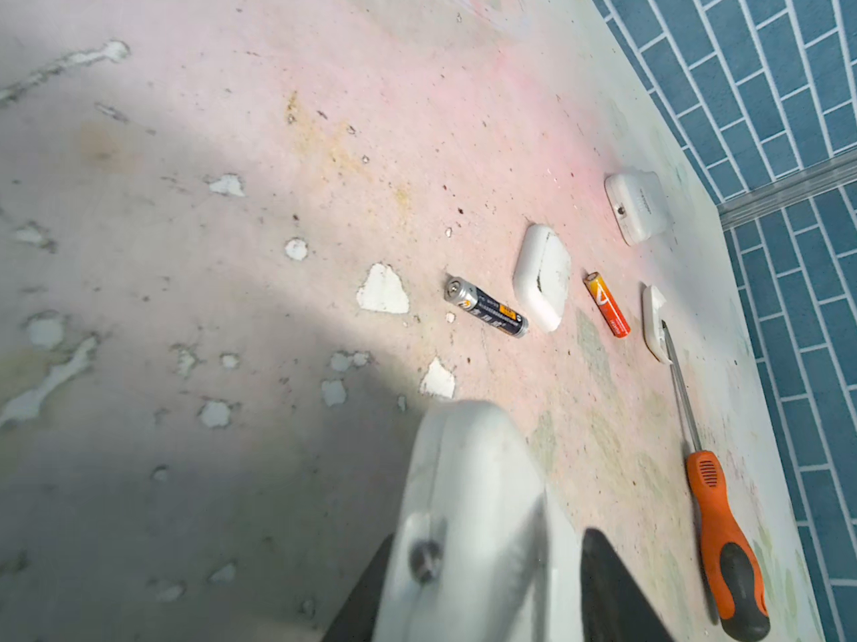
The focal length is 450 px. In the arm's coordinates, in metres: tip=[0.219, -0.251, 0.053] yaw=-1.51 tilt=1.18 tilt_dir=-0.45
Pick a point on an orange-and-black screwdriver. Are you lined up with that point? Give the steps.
Orange-and-black screwdriver: at (724, 540)
Where the gripper would land if it went straight down: (486, 551)
Gap right in the image ≈ 0.260 m
Gap up in the image ≈ 0.000 m
Image right, in the arm's axes = (cos(yaw), sin(yaw)) = (cos(-1.51), sin(-1.51)) = (0.061, -0.998)
Image up, in the arm's axes = (-sin(yaw), cos(yaw)) = (0.998, 0.061)
Move = gap right × image right + gap up × image up = 0.260 × (0.061, -0.998) + 0.000 × (0.998, 0.061) = (0.016, -0.259) m
New position = tip + move = (0.219, -0.251) + (0.016, -0.259) = (0.235, -0.510) m
Distance to move = √(0.016² + (-0.259)²) = 0.259 m
Lined up (within 0.02 m)? 0.259 ≥ 0.02, so no
